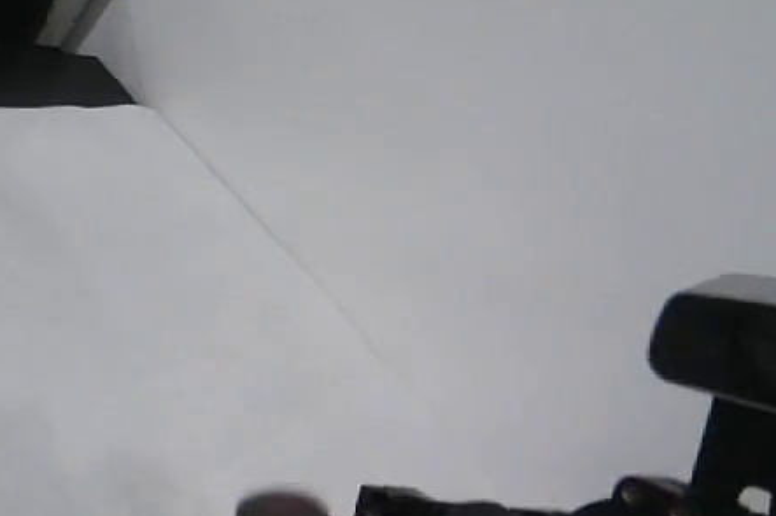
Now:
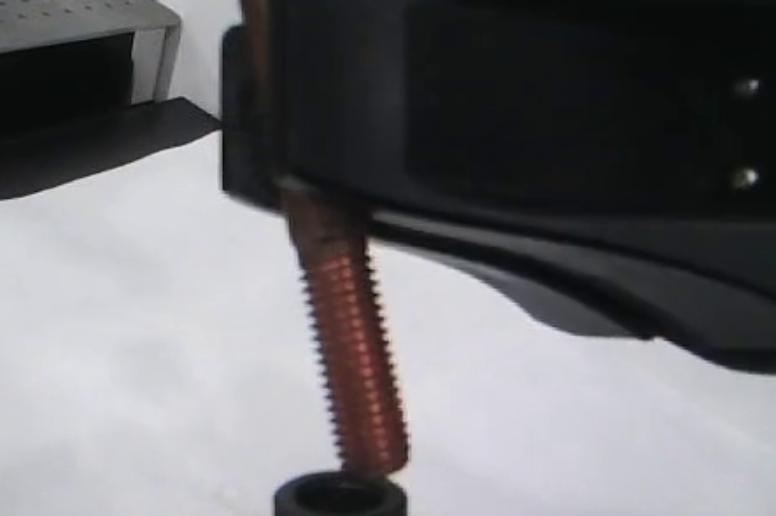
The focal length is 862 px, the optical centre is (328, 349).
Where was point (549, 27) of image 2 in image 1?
moved
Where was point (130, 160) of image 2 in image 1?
[30, 103]
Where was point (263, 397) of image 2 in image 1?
[136, 397]
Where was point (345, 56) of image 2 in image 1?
moved
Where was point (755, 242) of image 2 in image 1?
out of view
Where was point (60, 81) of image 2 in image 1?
out of view
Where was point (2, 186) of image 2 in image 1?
out of view
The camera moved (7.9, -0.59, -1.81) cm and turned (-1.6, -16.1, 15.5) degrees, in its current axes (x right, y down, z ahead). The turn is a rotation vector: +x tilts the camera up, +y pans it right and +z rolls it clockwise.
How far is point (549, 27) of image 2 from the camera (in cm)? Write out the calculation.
Match in image 1: it moved, so can't triangulate
Depth ≈ 9.6 cm
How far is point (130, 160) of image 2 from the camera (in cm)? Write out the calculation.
Match in image 1: (30, 103)
Lens distortion: small
With the camera's turn undone = (30, 103) rotated by (1.6, 16.1, -15.5) degrees = (226, 146)
Disparity in x = 226 − 130 = 96 px
Pixels from centre = 226 − 328 = -102 px
Depth = (focal length × move right − pixels from centre × move ahead) / disparity = (862 × 7.9 − (-102) × (-1.81)) / 96 = (6809.8 − 184.62) / 96 = 6625.18 / 96 = 69.0 cm
